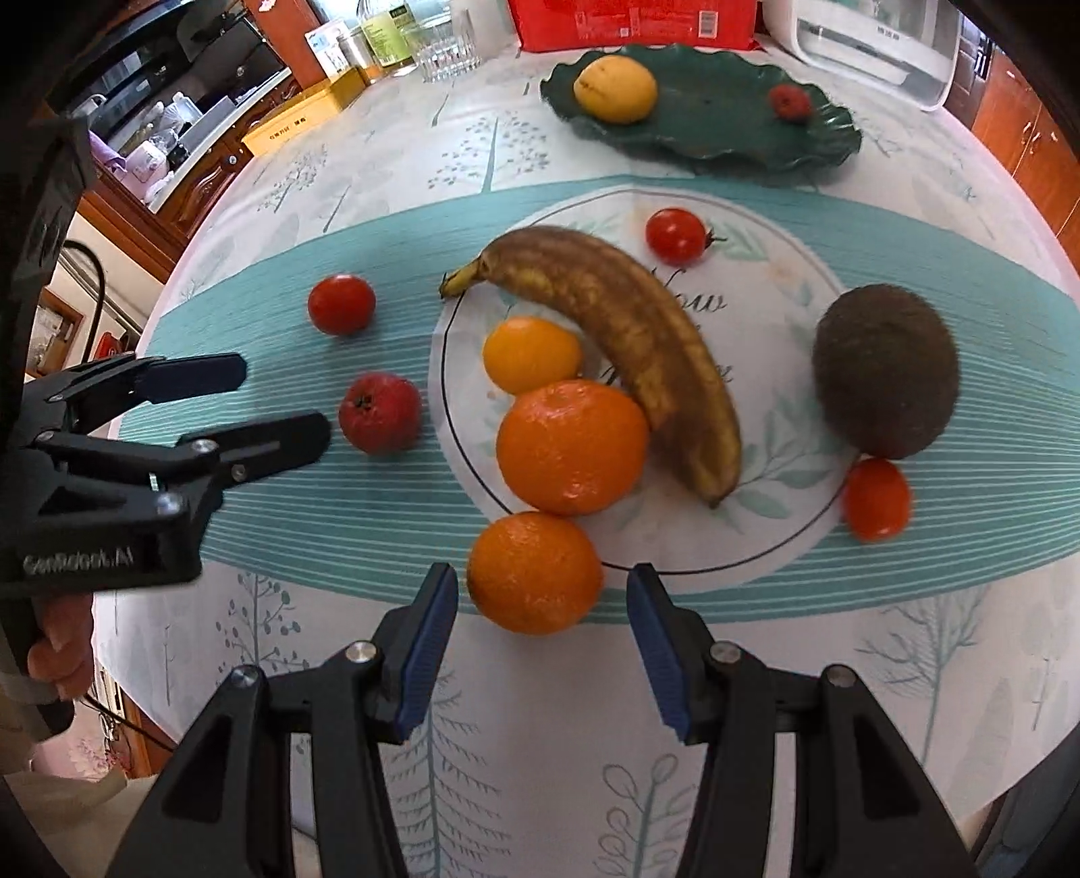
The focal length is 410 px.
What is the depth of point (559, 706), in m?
0.13
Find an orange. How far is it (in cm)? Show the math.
Position in the image: (534, 574)
Endpoints: (466, 573), (602, 573)
Size in the image = 602 - 466 = 136 px
Actual size ≈ 4.0 cm
Distance from the camera = focal length * actual size / size in the image = 410 * 4.0 / 136 = 12.1 cm
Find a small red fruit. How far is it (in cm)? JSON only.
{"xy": [380, 406], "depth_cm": 14.4}
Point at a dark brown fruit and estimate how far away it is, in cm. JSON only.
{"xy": [886, 364], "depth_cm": 8.8}
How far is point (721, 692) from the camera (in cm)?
6.7
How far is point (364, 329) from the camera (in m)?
0.19
